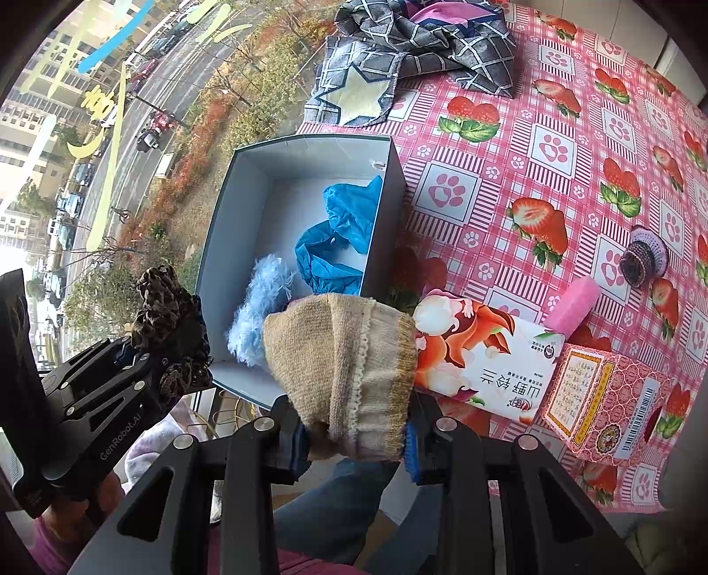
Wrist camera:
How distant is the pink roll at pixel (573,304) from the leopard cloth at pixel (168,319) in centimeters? 33.8
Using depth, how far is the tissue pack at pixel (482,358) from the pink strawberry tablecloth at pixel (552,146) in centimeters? 30.4
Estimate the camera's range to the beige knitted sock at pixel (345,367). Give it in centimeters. 8.3
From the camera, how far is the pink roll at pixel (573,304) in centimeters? 21.1
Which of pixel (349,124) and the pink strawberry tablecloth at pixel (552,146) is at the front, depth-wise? pink strawberry tablecloth at pixel (552,146)
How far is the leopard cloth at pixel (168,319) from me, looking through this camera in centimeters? 13.4
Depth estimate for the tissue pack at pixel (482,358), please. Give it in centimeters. 22.1
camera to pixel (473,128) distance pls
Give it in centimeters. 28.7
